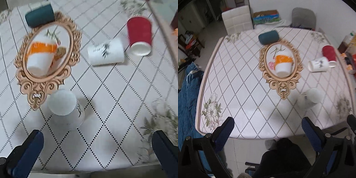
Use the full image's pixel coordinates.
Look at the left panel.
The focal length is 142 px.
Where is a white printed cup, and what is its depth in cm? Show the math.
Pixel: (106, 52)
Edges: (88, 57), (124, 49)
Apparent span = √((124 − 88)² + (57 − 49)²) = 37 px
Physical span ≈ 8.9 cm
Depth = focal length × physical span ÷ apparent span = 142 × 8.9 ÷ 37 = 34.2 cm
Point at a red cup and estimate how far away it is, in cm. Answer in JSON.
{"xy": [139, 35], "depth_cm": 36.4}
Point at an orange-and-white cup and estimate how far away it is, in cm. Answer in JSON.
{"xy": [40, 55], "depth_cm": 32.2}
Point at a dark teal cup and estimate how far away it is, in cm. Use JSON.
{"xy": [39, 15], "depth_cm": 41.1}
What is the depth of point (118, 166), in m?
0.27
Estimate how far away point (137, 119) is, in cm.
32.6
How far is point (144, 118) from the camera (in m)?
0.33
